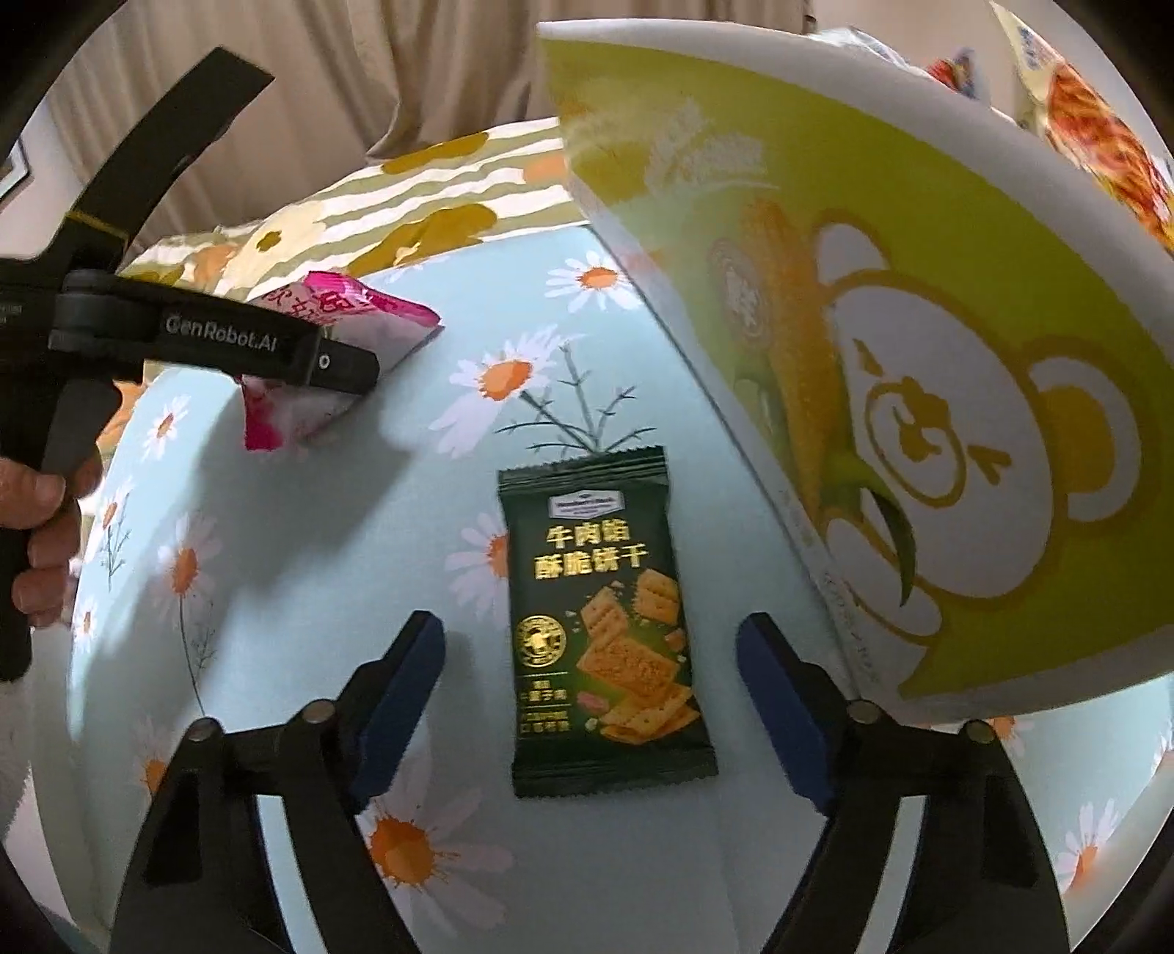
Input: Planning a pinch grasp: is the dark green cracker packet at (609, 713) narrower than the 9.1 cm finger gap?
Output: Yes.
